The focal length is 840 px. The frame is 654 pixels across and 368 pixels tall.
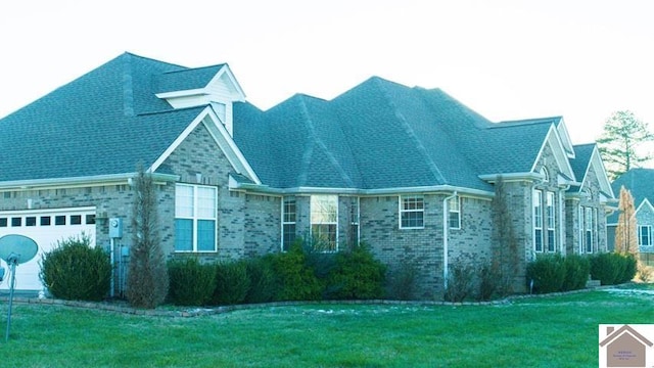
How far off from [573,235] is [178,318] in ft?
71.7

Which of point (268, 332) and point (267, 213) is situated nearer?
point (268, 332)

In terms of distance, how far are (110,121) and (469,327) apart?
12485 mm

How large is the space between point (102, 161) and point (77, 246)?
9.48 ft

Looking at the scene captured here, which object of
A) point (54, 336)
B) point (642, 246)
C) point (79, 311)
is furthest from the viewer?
point (642, 246)

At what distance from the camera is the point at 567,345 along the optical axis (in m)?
14.7

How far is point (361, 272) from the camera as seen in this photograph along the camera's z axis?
25188mm

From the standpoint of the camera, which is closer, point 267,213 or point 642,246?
point 267,213

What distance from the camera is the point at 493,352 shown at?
13.8 metres

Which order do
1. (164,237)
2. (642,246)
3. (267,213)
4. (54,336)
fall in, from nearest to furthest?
(54,336), (164,237), (267,213), (642,246)

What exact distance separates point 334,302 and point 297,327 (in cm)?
806

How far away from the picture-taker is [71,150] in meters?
23.6

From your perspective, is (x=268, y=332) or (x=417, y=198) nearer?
(x=268, y=332)

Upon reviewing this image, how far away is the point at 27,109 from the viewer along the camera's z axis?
91.0ft

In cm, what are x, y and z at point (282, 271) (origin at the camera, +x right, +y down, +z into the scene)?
(-128, 251, 2422)

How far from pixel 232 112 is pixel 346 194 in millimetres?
4987

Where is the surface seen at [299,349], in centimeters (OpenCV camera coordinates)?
(-44, 269, 1377)

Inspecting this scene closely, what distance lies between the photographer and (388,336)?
50.8ft

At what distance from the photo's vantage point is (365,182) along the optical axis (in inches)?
1100

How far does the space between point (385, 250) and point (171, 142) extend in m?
8.65

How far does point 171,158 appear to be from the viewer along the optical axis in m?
22.2

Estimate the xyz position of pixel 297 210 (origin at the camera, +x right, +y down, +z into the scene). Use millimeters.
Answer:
(-920, 823, 26656)

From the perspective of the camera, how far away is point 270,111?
32.3 m
